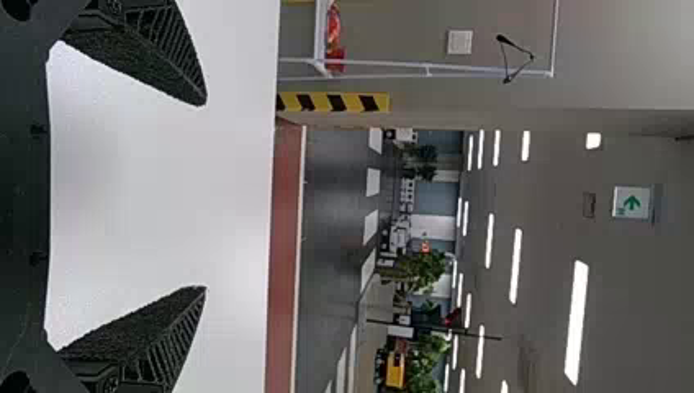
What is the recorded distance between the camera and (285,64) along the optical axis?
6.728 ft

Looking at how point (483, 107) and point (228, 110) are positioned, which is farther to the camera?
point (483, 107)

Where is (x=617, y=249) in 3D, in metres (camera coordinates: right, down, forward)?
(2.320, 0.470, 3.007)

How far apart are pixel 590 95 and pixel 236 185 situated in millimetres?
1971

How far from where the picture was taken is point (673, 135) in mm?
2250

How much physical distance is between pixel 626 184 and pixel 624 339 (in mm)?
1273

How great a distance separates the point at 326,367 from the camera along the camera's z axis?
14.676 ft

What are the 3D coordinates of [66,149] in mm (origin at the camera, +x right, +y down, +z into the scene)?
(-174, -28, 217)

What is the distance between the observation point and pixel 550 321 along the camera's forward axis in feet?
14.490

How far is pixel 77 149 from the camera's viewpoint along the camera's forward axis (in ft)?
0.733

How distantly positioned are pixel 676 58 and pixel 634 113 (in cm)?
28.4

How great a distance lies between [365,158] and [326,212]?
257.6 centimetres

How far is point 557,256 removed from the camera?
4349 millimetres

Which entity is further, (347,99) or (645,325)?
(645,325)

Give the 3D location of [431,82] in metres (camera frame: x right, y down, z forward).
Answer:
(0.457, -0.610, 1.922)

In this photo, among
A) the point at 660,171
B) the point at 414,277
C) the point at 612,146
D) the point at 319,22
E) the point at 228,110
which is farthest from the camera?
the point at 414,277

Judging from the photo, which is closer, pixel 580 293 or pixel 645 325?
pixel 645 325

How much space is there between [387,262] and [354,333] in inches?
137.27

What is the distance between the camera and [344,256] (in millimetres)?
5151

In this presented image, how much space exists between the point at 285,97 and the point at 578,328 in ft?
11.980

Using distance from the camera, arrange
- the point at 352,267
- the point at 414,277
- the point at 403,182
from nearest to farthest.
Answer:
the point at 352,267
the point at 414,277
the point at 403,182

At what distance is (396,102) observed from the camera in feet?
6.530

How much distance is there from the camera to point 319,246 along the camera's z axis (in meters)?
3.912
